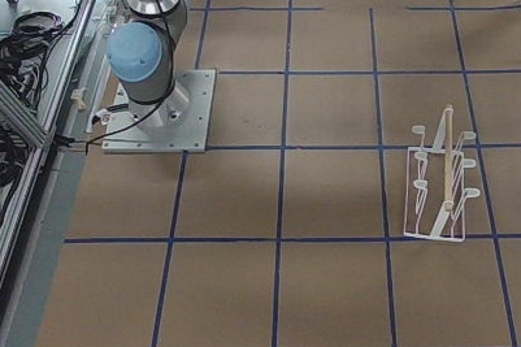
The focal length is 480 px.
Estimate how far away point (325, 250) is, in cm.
105.1
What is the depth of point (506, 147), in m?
1.178
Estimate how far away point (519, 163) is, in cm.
115.5
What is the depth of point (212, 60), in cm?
131.8
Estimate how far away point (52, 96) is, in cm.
208.2
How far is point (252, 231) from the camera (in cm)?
107.2
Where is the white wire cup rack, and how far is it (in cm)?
(433, 198), 110.5 cm
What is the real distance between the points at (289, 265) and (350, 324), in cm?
17.8
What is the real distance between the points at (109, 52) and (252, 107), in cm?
36.1
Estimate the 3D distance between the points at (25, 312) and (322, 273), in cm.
137.5
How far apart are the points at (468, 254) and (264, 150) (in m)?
0.534
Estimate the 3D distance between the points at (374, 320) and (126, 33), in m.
0.807
